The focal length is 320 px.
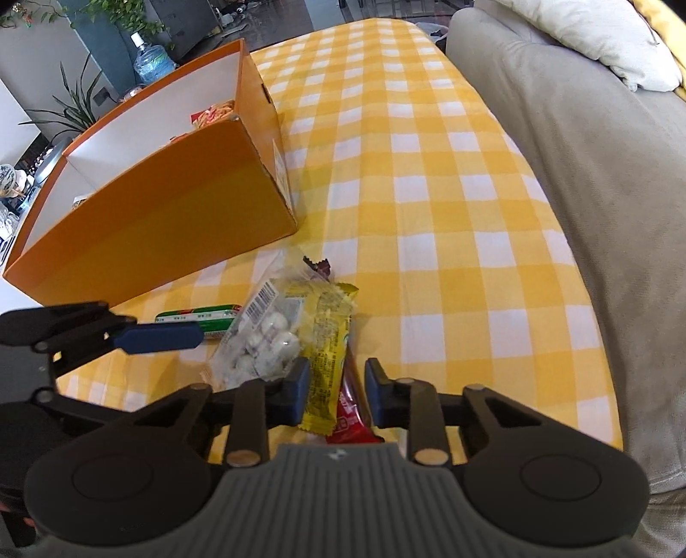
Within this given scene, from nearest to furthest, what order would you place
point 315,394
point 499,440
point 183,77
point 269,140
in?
point 499,440
point 315,394
point 269,140
point 183,77

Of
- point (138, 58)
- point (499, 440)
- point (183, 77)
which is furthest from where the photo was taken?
point (138, 58)

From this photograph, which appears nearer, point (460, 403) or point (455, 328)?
point (460, 403)

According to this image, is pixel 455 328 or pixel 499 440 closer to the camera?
pixel 499 440

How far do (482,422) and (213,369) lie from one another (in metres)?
0.171

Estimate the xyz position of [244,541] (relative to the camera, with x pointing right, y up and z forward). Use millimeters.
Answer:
(-14, -37, 35)

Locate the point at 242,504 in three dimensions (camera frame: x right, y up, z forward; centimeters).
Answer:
(-1.6, -3.5, 4.3)

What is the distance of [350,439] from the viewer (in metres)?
0.157

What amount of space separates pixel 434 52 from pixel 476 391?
0.487 m

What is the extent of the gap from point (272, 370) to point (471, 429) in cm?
11.8

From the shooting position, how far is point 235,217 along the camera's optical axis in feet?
0.724

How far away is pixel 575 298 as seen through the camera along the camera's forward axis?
0.569ft

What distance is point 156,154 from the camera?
159 mm

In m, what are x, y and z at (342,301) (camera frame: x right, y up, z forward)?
(0.002, -0.006, 0.175)

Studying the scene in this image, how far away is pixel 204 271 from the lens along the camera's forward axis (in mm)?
257

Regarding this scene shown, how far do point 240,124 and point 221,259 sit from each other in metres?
0.123

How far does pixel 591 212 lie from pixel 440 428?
369 mm

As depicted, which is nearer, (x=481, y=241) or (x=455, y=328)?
(x=455, y=328)

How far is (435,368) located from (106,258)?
0.260 meters

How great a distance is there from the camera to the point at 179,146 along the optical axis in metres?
0.160

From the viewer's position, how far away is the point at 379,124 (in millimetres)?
294

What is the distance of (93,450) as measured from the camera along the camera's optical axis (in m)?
0.048

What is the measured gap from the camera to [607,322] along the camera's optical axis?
0.859ft
